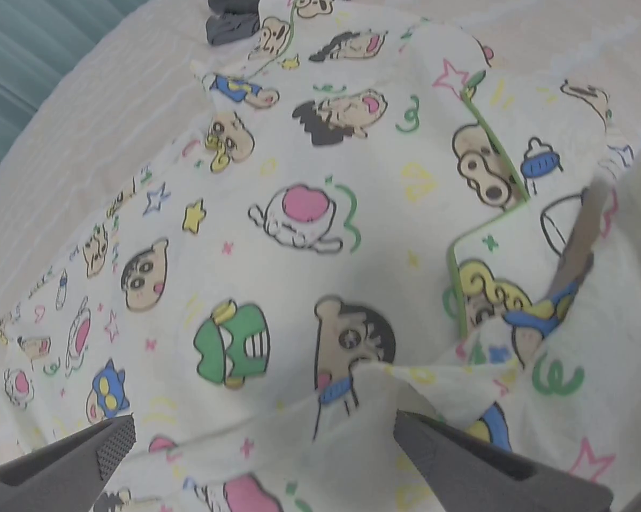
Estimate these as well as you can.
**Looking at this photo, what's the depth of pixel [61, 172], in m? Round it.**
approximately 0.30 m

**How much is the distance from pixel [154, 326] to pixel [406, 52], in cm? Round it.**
approximately 23 cm

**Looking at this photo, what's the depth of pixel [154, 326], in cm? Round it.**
approximately 15 cm

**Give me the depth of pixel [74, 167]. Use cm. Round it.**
approximately 28 cm

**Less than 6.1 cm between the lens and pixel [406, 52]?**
no

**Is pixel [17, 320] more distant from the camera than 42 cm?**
no

